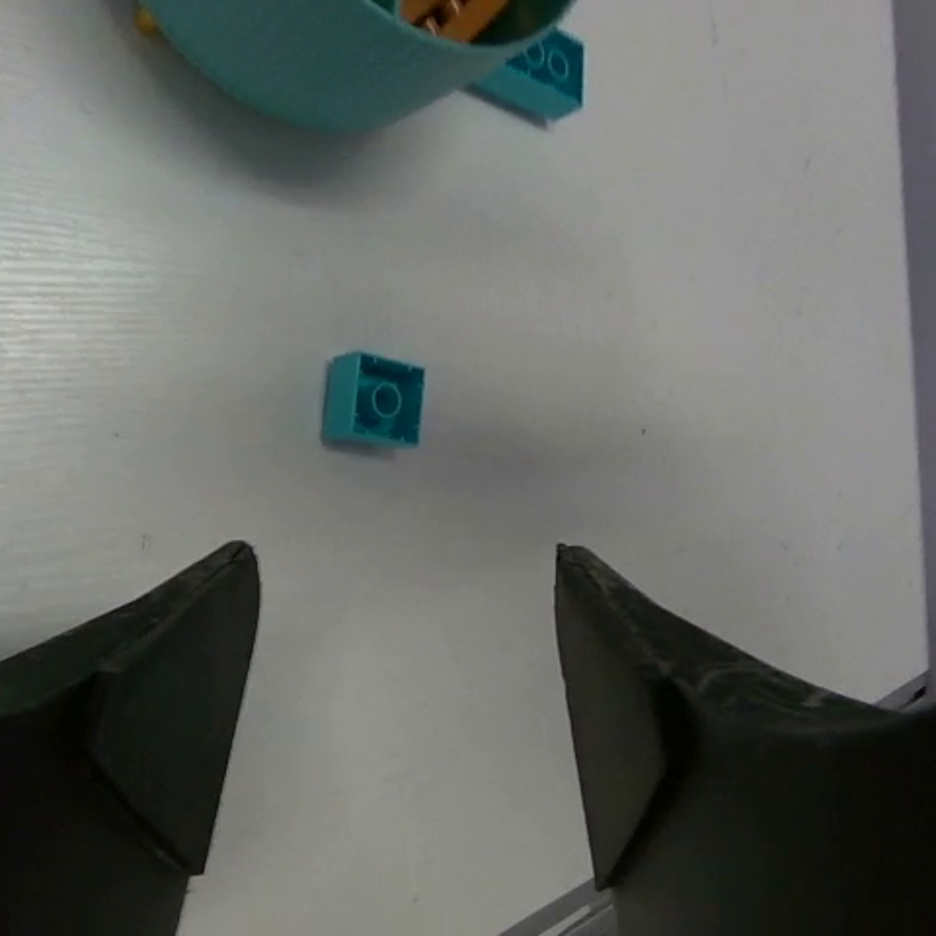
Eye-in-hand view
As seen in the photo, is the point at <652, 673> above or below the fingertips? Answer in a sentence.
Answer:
In the photo, the point at <652, 673> is below the fingertips.
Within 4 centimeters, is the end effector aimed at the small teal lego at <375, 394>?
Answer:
No.
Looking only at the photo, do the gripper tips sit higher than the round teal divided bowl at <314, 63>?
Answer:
No.
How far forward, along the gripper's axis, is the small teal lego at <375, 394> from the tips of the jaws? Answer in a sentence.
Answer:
The small teal lego at <375, 394> lies ahead of the gripper tips, along the gripper axis, by 133 millimeters.
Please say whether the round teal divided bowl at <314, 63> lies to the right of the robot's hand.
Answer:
No.
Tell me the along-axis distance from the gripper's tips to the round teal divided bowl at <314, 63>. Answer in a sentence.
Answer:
Projected onto the approach axis, the distance from the fingertips to the round teal divided bowl at <314, 63> comes to 155 millimeters.
